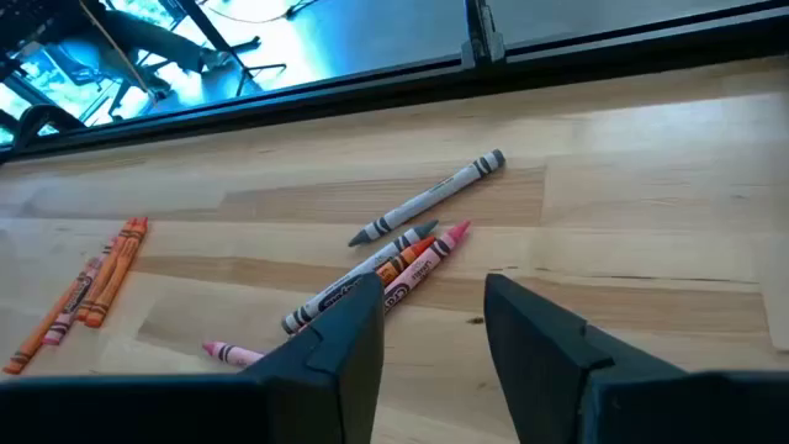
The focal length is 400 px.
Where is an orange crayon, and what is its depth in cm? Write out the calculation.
Location: (102, 302)
Opposite edges: (91, 326), (145, 217)
Size in pixels = sqrt((145 - 91)^2 + (326 - 217)^2) = 122 px
Actual size ≈ 8.9 cm
Distance from the camera = focal length * actual size / size in pixels = 400 * 8.9 / 122 = 29.2 cm
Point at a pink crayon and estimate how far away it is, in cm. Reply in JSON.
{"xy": [412, 276], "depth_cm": 18.7}
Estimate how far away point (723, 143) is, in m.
0.17
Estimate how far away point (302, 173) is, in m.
0.28
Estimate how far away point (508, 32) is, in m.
0.27
